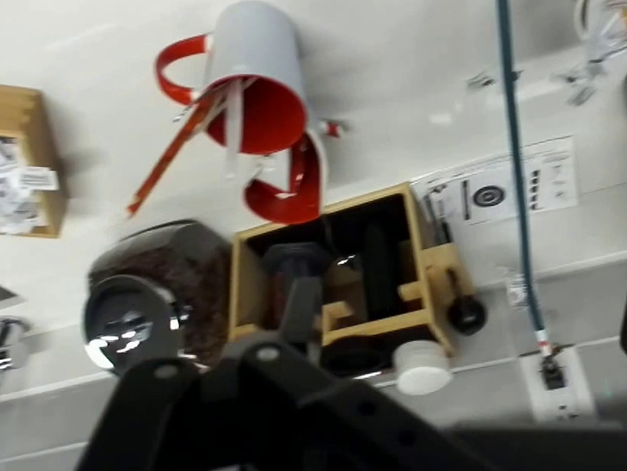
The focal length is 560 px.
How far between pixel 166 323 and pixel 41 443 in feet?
1.43

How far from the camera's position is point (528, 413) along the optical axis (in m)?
0.71

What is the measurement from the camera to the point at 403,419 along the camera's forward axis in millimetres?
87

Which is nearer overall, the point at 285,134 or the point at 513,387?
the point at 285,134

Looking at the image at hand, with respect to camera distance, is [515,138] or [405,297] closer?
[515,138]

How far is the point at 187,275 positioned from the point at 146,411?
64.3cm

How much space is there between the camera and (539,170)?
0.70 meters

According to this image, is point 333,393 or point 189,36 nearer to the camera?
point 333,393

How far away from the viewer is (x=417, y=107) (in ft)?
2.02

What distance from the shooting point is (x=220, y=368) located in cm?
12.0

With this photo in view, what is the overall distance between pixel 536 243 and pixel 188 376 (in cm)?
78.3

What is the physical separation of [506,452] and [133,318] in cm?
67.6

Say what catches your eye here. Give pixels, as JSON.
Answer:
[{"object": "red-wrapped stick", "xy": [166, 162]}]

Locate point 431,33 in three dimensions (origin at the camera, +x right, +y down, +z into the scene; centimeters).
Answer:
(11.5, -19.5, 53.8)

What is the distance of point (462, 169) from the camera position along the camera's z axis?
0.69 meters

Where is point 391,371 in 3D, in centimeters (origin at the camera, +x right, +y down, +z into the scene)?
(9.5, 16.4, 67.2)

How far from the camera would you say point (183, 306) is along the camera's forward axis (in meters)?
0.71

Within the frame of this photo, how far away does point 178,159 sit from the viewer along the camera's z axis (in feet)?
2.23
